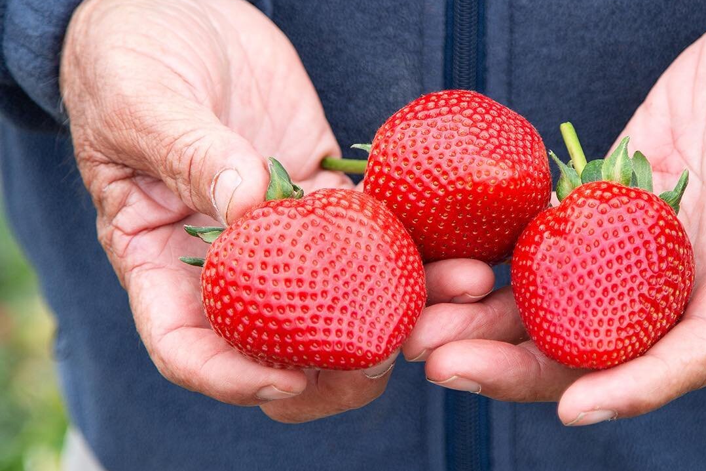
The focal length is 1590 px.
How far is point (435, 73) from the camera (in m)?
0.491
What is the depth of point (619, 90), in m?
0.496
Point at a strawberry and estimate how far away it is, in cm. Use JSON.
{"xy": [313, 278], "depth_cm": 43.0}
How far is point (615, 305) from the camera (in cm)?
44.0
